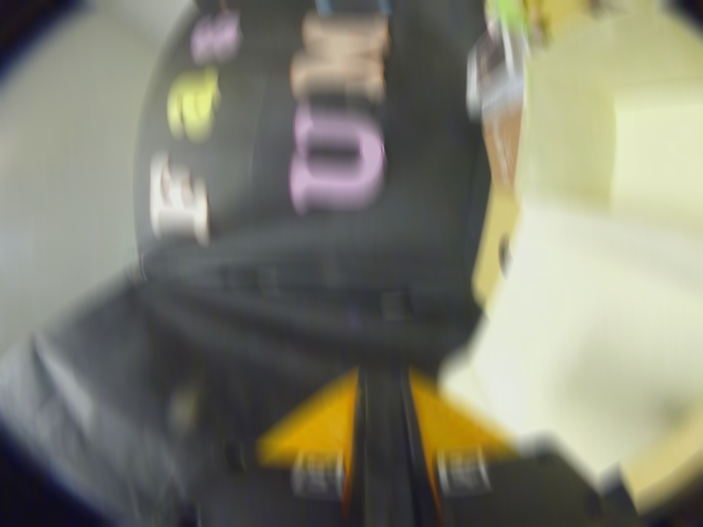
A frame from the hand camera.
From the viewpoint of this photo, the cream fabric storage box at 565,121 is 22 centimetres away.
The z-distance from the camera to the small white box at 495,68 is 40 centimetres.
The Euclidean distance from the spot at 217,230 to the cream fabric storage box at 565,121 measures 104 centimetres.
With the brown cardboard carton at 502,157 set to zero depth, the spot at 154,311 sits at 37 centimetres.
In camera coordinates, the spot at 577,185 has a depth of 25 centimetres.
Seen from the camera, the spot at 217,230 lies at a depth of 98 centimetres.
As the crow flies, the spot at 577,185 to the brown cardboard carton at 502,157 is 35 centimetres.
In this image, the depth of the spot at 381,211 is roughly 90 centimetres.
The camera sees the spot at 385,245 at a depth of 93 centimetres.
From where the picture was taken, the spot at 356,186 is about 88 centimetres away.
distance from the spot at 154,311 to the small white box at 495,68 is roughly 131 centimetres
